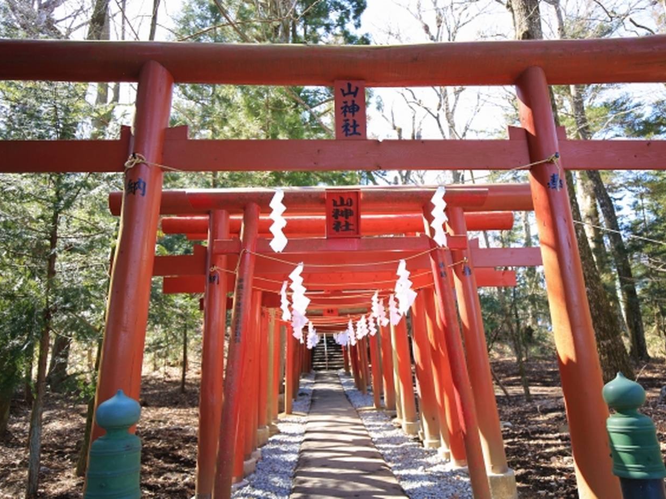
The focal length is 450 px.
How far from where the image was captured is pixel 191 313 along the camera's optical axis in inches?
494

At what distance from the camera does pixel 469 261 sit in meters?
6.05

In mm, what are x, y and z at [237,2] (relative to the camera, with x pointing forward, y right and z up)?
(12072, -2517, 6519)

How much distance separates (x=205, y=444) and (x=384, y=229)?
13.1 feet

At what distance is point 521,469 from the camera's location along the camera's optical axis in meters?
6.73

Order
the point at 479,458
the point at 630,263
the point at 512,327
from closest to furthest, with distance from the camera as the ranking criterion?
the point at 479,458 → the point at 512,327 → the point at 630,263

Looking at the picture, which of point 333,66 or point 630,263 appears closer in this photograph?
point 333,66

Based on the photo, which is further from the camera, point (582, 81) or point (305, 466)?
point (305, 466)

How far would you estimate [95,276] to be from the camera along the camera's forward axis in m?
7.17

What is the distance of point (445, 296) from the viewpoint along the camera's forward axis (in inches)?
218

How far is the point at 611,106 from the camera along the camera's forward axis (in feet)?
42.5

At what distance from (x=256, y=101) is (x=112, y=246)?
5881 mm

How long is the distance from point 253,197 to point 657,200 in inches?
752

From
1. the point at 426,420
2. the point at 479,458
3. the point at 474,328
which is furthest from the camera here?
the point at 426,420

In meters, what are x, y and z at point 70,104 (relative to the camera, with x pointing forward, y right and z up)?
(7.23, -4.10, 2.27)

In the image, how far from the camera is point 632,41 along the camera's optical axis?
12.9ft

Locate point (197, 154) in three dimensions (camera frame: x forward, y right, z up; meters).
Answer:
(3.94, -1.16, 0.82)

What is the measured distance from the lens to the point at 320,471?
764cm

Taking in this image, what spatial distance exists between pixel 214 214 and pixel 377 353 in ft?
37.0

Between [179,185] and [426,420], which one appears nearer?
[426,420]

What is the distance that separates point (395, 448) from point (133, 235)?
771 centimetres

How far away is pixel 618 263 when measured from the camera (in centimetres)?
1609

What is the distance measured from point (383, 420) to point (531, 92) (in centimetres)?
1091
